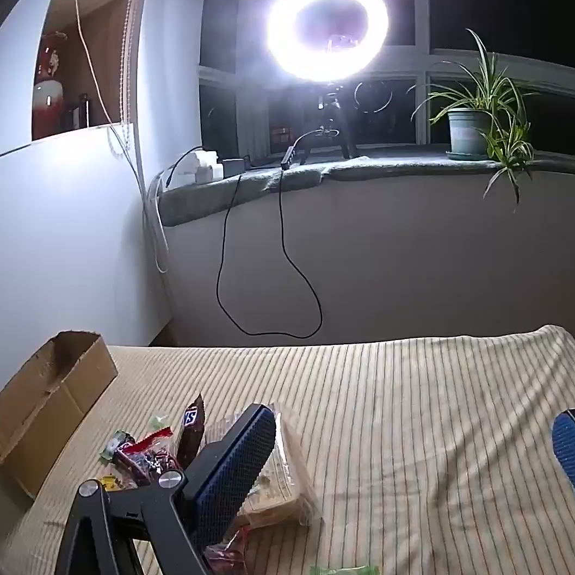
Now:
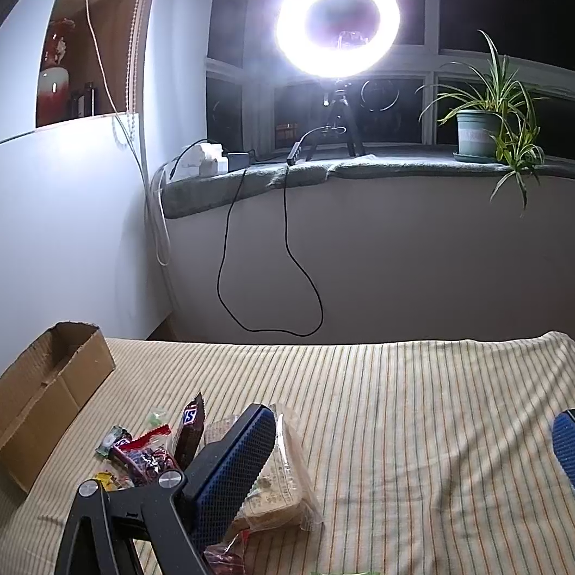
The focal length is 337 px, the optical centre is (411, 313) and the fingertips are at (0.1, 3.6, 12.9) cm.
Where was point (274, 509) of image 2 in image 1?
[273, 505]
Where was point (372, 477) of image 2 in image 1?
[369, 472]
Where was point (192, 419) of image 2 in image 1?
[193, 420]
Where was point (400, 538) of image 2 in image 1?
[397, 532]
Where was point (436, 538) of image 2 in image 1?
[433, 531]
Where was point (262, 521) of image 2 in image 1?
[261, 517]
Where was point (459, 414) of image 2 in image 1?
[456, 408]
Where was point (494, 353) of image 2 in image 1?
[489, 348]
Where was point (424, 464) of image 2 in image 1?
[421, 459]
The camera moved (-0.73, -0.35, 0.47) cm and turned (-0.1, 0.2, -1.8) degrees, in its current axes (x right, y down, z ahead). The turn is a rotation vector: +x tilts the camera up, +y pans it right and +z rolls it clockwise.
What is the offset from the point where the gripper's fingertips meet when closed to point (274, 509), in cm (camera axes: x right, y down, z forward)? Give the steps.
Match in image 1: (273, 505)
Lens distortion: too large to triangulate
Depth by eye ≈ 18.4 cm
Right of the camera ≈ -9.2 cm
Down from the camera ≈ 13.2 cm
From the fingertips = (right, down, depth) − fingertips = (-9.2, 13.2, 18.4) − (0.1, 3.6, 12.9) = (-9.3, 9.6, 5.5) cm
Would the fingertips close on that exact spot? no
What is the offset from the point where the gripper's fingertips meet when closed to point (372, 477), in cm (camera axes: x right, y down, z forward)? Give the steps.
Match in image 1: (369, 472)
Lens distortion: too large to triangulate
Depth by eye ≈ 24.7 cm
Right of the camera ≈ -3.1 cm
Down from the camera ≈ 13.2 cm
From the fingertips = (right, down, depth) − fingertips = (-3.1, 13.2, 24.7) − (0.1, 3.6, 12.9) = (-3.2, 9.6, 11.8) cm
Would the fingertips close on that exact spot? no
